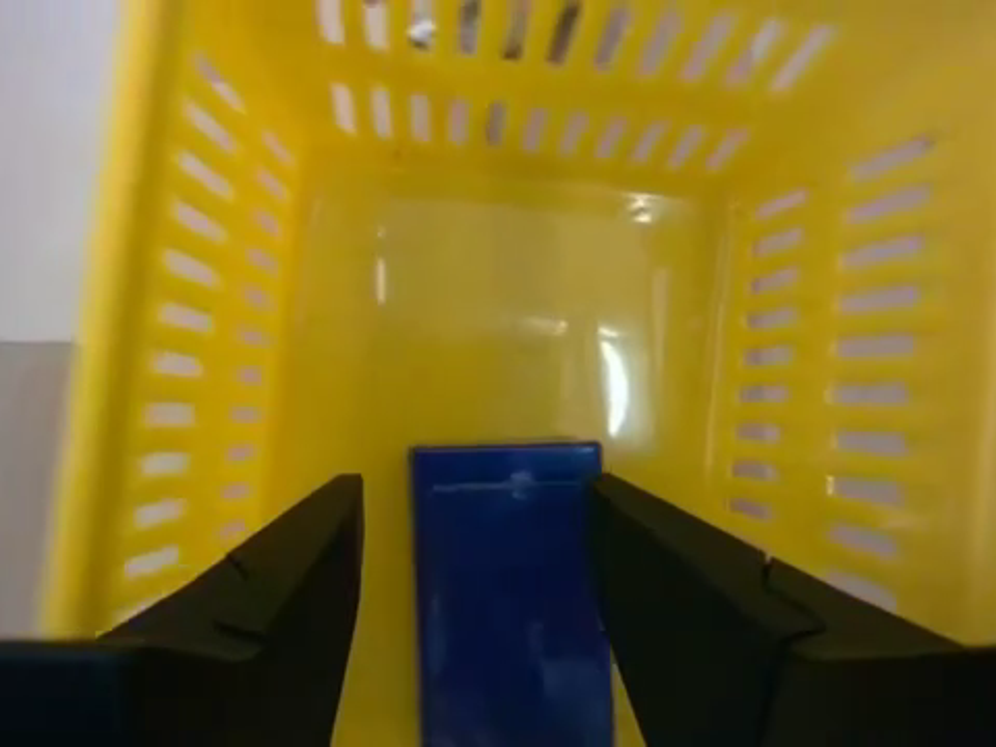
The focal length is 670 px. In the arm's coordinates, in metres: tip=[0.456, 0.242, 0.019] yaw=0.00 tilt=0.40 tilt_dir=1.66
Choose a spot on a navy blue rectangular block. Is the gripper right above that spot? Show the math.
Navy blue rectangular block: pixel (505, 582)
Spot straight below the gripper: (479, 496)
Offset right in the picture ≈ 0.003 m
Offset up in the picture ≈ -0.012 m
Picture right, in the arm's axes = (cos(yaw), sin(yaw)) = (cos(0.00), sin(0.00)) = (1.000, 0.000)
Picture up, in the arm's axes = (-sin(yaw), cos(yaw)) = (0.000, 1.000)
Move = offset right · picture right + offset up · picture up = 0.003 · (1.000, 0.000) + (-0.012) · (0.000, 1.000) = (0.003, -0.012) m
New position = tip + move = (0.456, 0.242) + (0.003, -0.012) = (0.459, 0.230) m
Length of the move = √(0.003² + (-0.012)²) = 0.012 m
Lined up (within 0.02 m)? 0.012 < 0.02, so yes
